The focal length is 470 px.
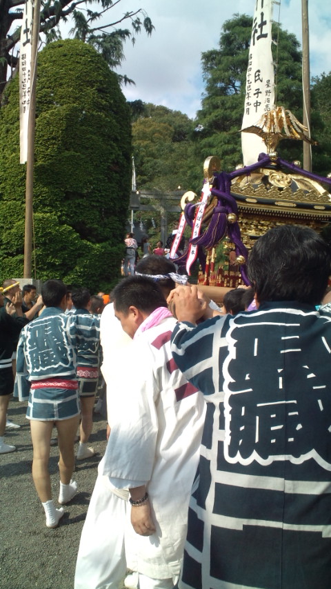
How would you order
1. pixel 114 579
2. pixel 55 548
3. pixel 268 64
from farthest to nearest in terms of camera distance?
1. pixel 268 64
2. pixel 55 548
3. pixel 114 579

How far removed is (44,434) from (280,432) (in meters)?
2.60

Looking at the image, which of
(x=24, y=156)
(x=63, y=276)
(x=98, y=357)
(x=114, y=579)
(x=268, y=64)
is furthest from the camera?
(x=63, y=276)

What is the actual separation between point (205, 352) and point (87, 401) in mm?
4025

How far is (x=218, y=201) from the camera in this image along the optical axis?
571cm

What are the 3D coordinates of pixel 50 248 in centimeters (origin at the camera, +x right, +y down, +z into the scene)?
(-286, -114, 1170)

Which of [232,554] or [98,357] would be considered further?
[98,357]

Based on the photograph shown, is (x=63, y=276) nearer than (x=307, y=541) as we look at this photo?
No

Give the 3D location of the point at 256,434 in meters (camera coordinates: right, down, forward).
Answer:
(0.27, 0.42, 1.40)

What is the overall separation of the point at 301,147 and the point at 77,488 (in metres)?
13.9

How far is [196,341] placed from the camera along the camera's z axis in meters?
1.55

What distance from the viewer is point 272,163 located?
21.4 ft

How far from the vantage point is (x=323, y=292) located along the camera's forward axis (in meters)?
1.52

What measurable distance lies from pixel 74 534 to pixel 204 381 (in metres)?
2.64

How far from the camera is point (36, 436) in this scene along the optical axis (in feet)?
11.6

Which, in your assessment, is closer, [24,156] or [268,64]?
[268,64]

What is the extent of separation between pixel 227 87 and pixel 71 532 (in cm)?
2011

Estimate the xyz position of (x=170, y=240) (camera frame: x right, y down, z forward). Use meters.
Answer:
(0.12, -1.27, 11.06)

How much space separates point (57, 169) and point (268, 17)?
239 inches

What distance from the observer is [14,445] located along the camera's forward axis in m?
5.56

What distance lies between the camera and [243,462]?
1408mm

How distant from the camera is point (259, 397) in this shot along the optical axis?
140 cm

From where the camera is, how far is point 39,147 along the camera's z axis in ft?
37.9
